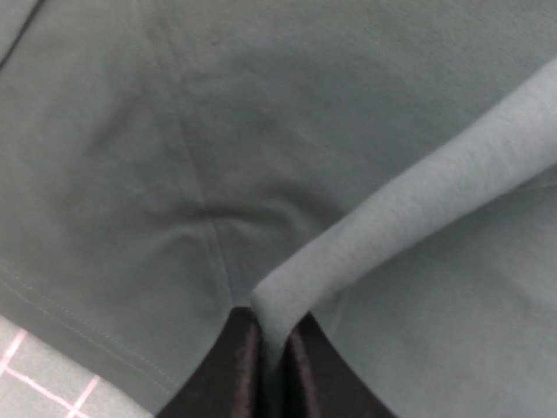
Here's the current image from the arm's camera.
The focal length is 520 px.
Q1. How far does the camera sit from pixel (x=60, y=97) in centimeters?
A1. Approx. 20.2 centimeters.

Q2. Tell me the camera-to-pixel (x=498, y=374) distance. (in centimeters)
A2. Approx. 21.8 centimeters.

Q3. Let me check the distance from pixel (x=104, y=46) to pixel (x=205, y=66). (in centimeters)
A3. Approx. 3.9 centimeters.

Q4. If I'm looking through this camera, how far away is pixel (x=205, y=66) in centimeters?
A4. Approx. 19.8 centimeters.

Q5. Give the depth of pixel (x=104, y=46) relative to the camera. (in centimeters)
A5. Approx. 19.7 centimeters.

